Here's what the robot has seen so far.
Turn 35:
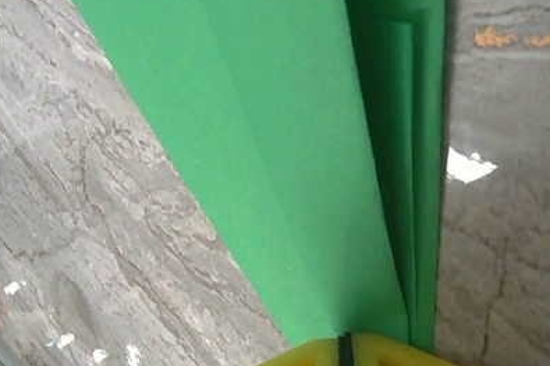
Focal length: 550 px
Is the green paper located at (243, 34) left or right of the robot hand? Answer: left
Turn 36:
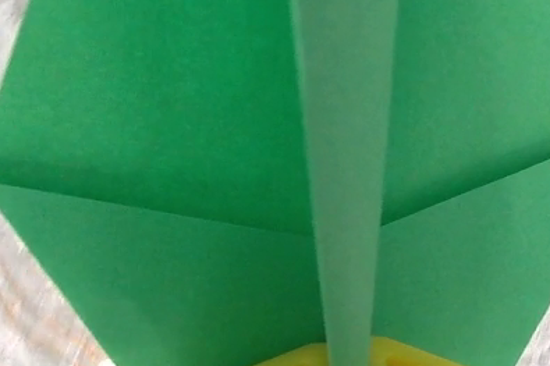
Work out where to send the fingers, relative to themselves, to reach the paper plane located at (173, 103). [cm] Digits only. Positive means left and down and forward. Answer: 2.6, -4.5, 0.8
